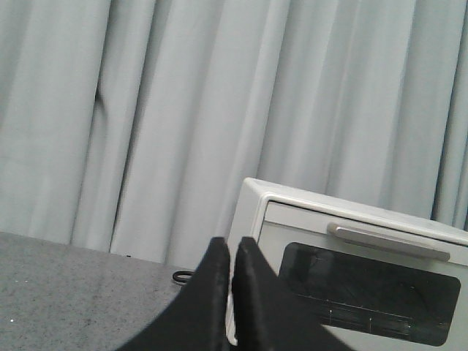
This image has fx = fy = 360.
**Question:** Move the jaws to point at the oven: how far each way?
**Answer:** right: 0.174 m, then down: 0.203 m

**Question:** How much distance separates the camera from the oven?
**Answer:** 0.427 m

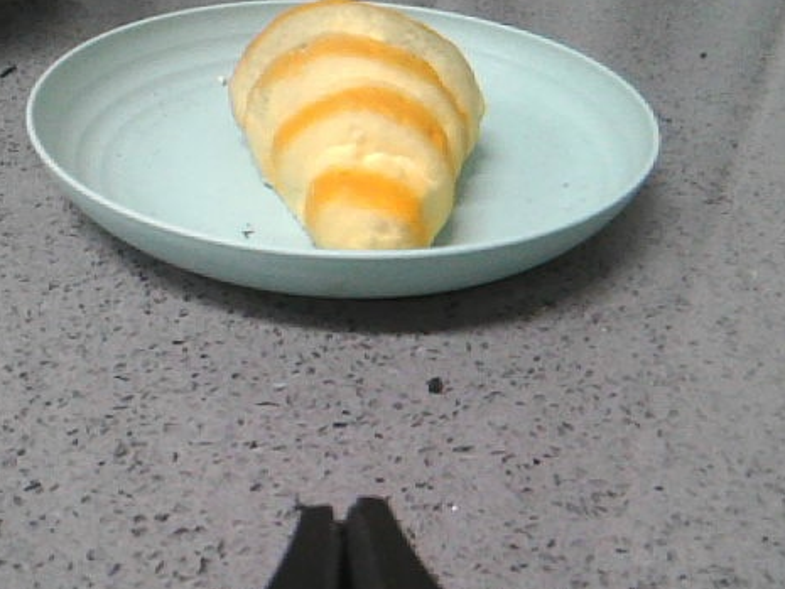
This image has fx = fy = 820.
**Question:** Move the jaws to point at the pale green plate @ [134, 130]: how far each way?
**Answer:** left: 0.075 m, then up: 0.037 m

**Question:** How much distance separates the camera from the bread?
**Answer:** 0.241 m

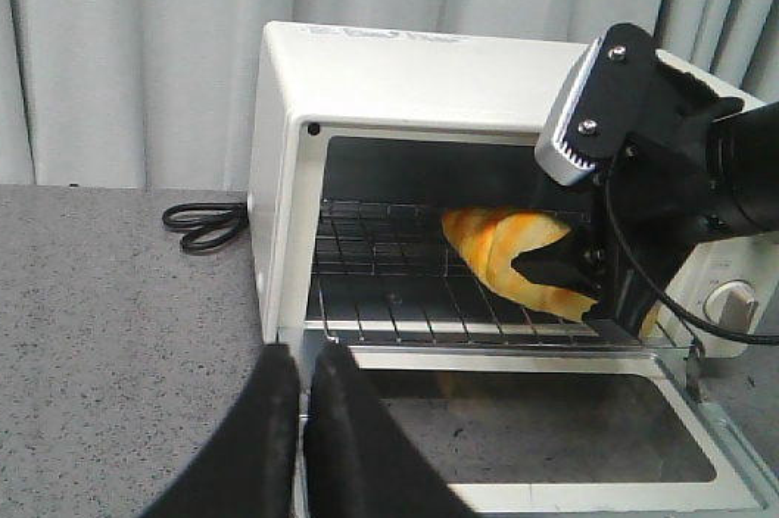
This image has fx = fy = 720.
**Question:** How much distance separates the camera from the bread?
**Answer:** 0.485 m

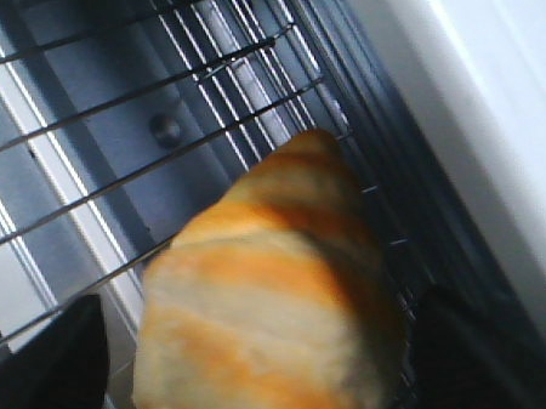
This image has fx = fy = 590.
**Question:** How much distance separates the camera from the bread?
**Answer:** 0.140 m

